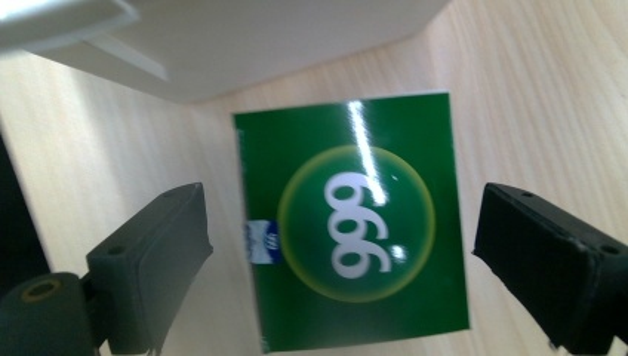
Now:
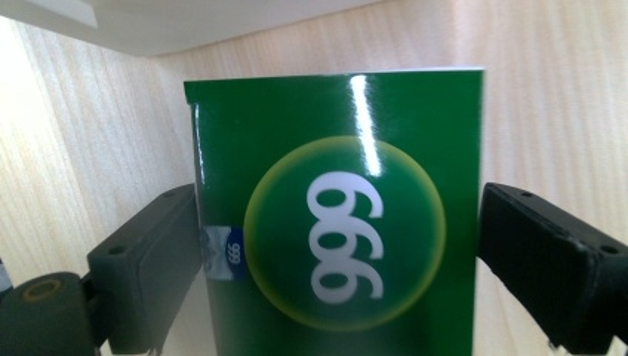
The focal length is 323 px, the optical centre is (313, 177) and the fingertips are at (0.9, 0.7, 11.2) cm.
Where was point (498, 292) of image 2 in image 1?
[500, 292]
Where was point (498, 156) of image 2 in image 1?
[483, 166]
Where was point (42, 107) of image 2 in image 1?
[97, 149]
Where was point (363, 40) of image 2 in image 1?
[359, 79]
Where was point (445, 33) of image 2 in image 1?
[425, 69]
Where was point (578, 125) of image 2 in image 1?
[548, 136]
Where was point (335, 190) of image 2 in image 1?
[345, 186]
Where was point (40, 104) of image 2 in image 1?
[96, 147]
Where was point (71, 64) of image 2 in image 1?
[124, 114]
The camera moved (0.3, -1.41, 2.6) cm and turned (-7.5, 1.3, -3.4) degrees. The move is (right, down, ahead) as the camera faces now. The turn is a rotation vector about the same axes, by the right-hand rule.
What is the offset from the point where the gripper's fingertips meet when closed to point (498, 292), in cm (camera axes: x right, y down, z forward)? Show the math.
Same point in image 1: (500, 292)
Lens distortion: small
With the camera's turn undone = (500, 292) rotated by (7.5, -1.3, 3.4) degrees = (478, 255)
Shift in y = 255 - 292 = -37 px
Pixels from centre = 255 - 177 = 78 px
Depth = (focal length * move down - pixels from centre * move ahead) / shift = (323 * (-1.41) - 78 * 2.6) / (-37) = (-455.43 - 202.8) / (-37) = -658.23 / (-37) = 17.8 cm
Right of the camera = (x - centre x) * depth / focal length = (498 - 313) * 17.8 / 323 = 10.2 cm
Down from the camera = (y - centre y) * depth / focal length = (292 - 177) * 17.8 / 323 = 6.3 cm
Offset = (right, down, depth) - fingertips = (10.2, 6.3, 17.8) - (0.9, 0.7, 11.2) = (9.3, 5.6, 6.6) cm
Between the fingers? no
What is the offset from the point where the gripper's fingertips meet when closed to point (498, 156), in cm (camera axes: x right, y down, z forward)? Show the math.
Same point in image 1: (483, 166)
Lens distortion: small
With the camera's turn undone = (483, 166) rotated by (7.5, -1.3, 3.4) degrees = (477, 134)
Shift in y = 134 - 156 = -22 px
Pixels from centre = 134 - 177 = -43 px
Depth = (focal length * move down - pixels from centre * move ahead) / shift = (323 * (-1.41) - (-43) * 2.6) / (-22) = (-455.43 - (-111.8)) / (-22) = -343.63 / (-22) = 15.6 cm
Right of the camera = (x - centre x) * depth / focal length = (498 - 313) * 15.6 / 323 = 8.9 cm
Down from the camera = (y - centre y) * depth / focal length = (156 - 177) * 15.6 / 323 = -1.0 cm
Offset = (right, down, depth) - fingertips = (8.9, -1.0, 15.6) - (0.9, 0.7, 11.2) = (8.0, -1.7, 4.4) cm
Between the fingers? no
